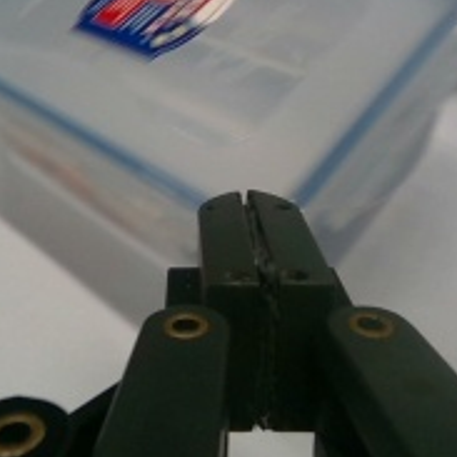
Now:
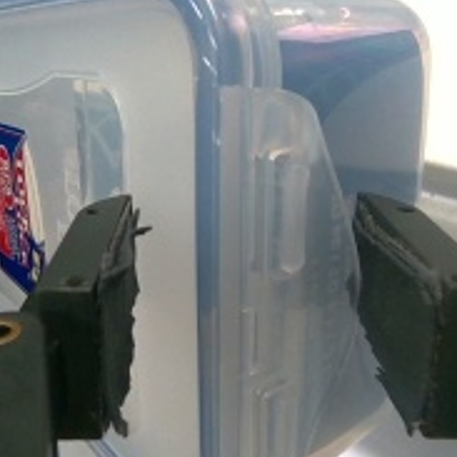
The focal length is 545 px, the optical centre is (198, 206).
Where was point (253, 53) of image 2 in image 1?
moved
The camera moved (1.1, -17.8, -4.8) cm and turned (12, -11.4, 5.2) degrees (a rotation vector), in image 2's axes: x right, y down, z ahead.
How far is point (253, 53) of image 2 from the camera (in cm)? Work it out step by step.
In image 1: it moved, so can't triangulate
Depth ≈ 8.8 cm
